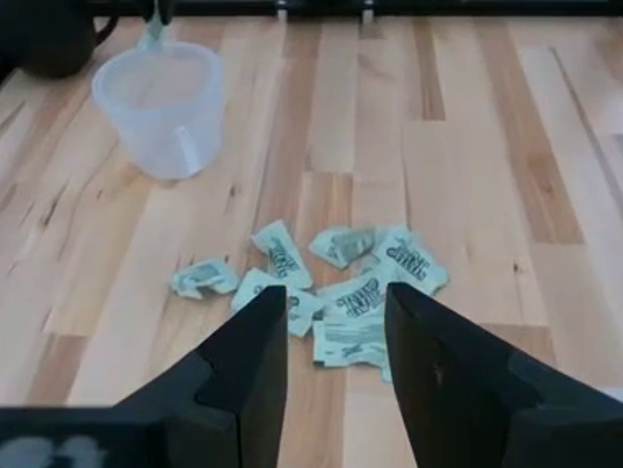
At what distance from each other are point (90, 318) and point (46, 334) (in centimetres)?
3.1

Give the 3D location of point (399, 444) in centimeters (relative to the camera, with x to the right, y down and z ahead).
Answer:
(5.1, 12.1, 31.1)

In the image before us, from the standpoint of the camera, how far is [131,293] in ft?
1.261

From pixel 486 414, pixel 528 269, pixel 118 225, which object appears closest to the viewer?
pixel 486 414

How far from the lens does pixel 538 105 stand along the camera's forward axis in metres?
0.532

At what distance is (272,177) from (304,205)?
0.151 feet

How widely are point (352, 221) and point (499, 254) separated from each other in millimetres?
114

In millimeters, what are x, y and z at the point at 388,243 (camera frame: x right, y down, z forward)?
(57, 6, 401)

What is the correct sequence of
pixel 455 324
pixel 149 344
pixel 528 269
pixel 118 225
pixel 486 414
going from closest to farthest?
1. pixel 486 414
2. pixel 455 324
3. pixel 149 344
4. pixel 528 269
5. pixel 118 225

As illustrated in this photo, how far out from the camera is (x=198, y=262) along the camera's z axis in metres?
0.401

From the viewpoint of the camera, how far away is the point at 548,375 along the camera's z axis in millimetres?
69

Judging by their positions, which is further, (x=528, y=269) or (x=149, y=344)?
(x=528, y=269)

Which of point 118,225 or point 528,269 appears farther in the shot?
point 118,225

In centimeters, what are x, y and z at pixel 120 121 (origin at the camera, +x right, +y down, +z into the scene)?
(-15.2, -8.9, 41.1)

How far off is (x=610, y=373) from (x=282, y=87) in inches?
15.57

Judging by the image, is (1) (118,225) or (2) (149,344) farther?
(1) (118,225)

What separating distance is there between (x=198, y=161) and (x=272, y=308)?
15.40 inches

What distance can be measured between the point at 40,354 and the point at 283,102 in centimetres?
32.7

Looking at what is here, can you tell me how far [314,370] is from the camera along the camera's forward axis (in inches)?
13.47

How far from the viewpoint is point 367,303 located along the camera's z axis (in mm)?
370

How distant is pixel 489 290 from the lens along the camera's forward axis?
0.382 meters

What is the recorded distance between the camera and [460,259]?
402mm

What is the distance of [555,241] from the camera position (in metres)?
0.412
